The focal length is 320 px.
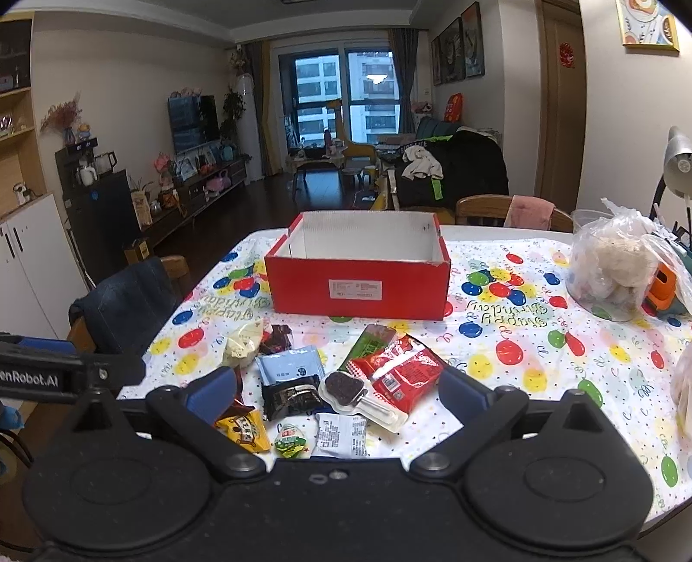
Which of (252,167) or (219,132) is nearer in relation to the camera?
(219,132)

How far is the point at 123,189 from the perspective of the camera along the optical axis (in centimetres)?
199.0

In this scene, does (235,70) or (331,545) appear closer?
(331,545)

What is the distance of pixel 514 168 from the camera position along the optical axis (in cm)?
200.6

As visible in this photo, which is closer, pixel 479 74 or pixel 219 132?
pixel 479 74

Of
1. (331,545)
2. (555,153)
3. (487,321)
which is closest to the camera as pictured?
(331,545)

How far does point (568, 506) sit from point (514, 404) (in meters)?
0.043

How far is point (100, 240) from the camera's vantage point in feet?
6.139

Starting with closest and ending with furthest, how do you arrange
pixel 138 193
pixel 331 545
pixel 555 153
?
pixel 331 545 < pixel 555 153 < pixel 138 193

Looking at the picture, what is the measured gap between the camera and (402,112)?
14.424 feet

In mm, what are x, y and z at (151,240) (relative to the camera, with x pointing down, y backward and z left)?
(-470, -2410, 1617)

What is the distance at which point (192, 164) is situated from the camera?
135.99 inches

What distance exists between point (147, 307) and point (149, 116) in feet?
9.999

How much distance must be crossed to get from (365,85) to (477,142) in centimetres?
336.7

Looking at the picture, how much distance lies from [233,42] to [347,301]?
5.111 m

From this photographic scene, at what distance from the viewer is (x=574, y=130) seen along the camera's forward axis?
177.1 centimetres

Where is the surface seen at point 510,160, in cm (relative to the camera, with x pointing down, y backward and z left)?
(-98.5, -197.9, -125.3)

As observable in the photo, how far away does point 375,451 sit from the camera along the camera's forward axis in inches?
12.56

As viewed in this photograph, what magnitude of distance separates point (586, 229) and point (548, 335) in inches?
9.28

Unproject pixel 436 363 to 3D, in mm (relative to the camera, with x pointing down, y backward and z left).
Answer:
(85, -379, -119)

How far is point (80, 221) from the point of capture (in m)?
1.790

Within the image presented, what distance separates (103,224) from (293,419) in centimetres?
232.1

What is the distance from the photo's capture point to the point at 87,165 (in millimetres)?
1741
